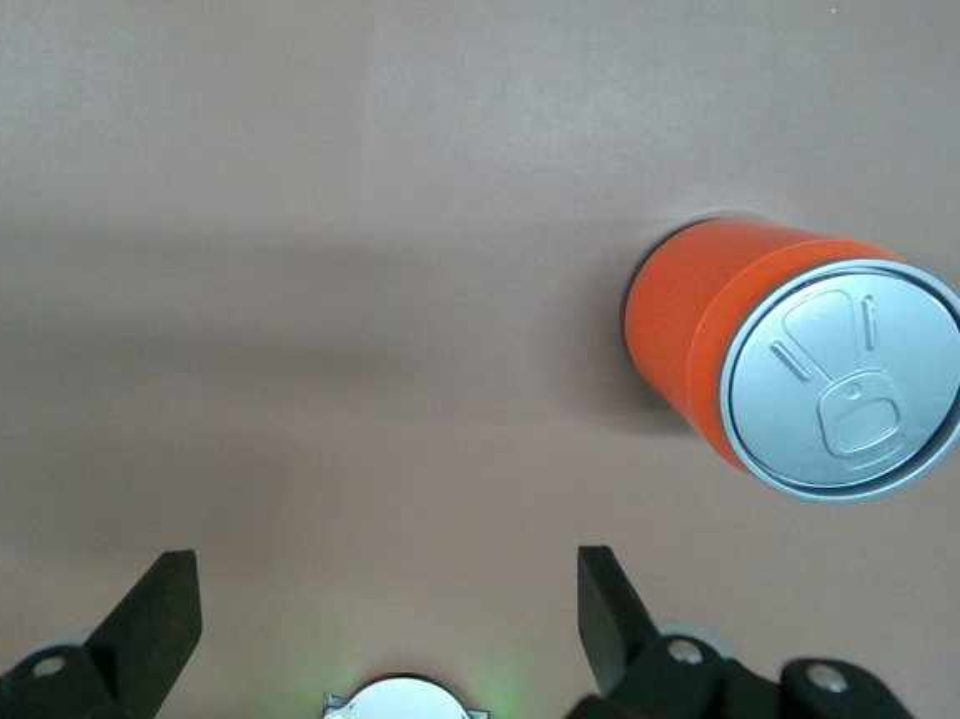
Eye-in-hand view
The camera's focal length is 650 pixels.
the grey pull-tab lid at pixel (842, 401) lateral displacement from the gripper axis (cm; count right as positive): 28
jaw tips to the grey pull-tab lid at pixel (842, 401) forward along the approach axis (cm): 25
